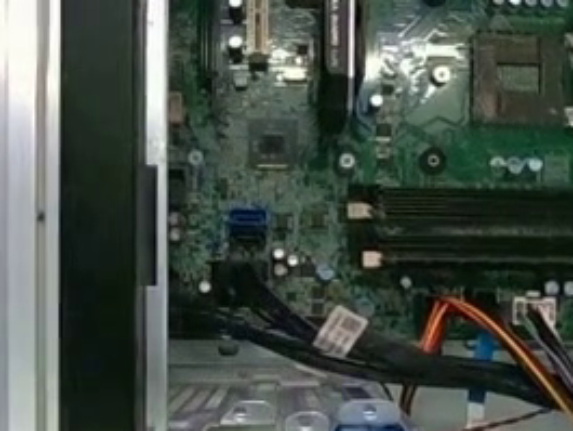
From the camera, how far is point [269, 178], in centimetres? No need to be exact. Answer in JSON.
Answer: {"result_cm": 39}
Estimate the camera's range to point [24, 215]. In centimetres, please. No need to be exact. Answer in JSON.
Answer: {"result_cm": 40}
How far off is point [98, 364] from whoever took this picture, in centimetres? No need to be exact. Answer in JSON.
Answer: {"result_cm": 22}
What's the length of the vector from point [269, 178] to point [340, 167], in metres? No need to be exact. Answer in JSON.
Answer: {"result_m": 0.03}
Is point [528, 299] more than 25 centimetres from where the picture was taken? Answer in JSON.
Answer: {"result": true}
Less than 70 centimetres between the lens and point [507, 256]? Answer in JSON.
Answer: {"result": true}
